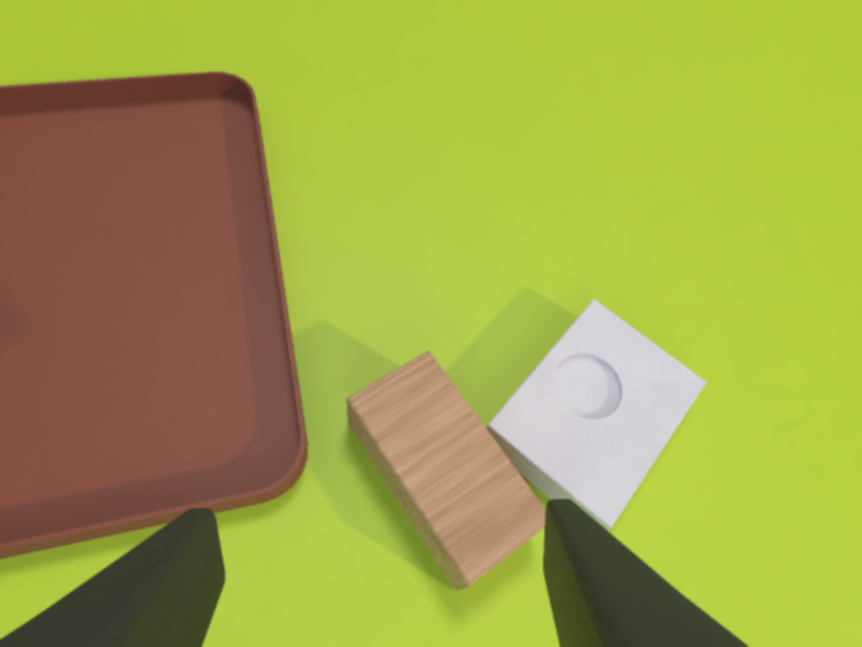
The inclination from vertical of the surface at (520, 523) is 90°.
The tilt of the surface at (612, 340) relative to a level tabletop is 0°.
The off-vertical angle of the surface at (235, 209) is 90°.
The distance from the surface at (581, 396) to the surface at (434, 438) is 0.07 m.
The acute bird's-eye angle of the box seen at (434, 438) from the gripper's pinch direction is 57°.
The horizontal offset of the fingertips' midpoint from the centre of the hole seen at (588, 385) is 0.11 m.
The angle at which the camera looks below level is 62°.
